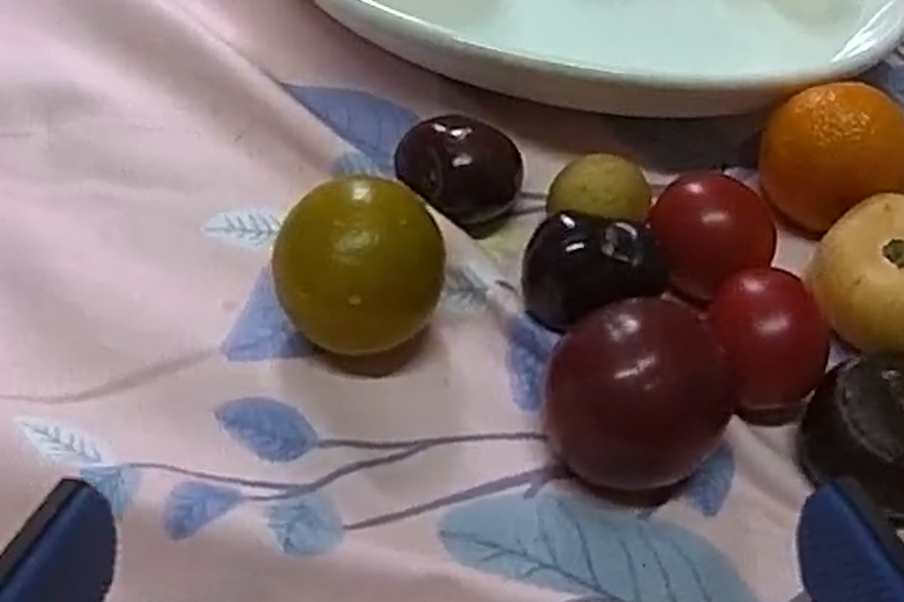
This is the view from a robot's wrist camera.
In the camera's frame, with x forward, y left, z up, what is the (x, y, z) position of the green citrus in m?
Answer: (0.174, 0.019, -0.005)
